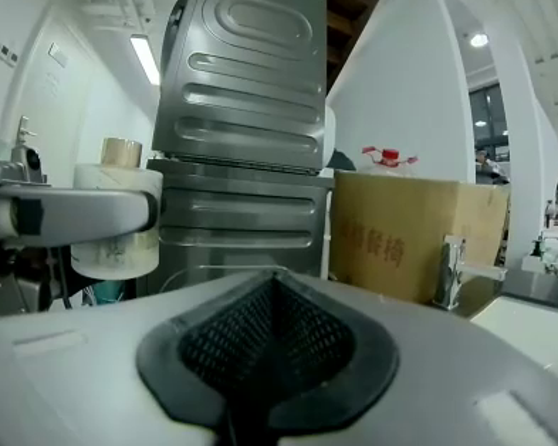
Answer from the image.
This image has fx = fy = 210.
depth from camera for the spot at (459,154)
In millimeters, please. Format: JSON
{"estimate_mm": 833}
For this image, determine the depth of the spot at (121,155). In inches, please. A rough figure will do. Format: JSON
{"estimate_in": 5}
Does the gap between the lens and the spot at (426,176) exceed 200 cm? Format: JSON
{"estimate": false}
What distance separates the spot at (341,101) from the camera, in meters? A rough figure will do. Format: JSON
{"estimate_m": 1.60}
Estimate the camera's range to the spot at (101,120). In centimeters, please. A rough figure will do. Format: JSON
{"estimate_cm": 208}
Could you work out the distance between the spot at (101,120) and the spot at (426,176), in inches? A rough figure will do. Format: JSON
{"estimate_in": 137}
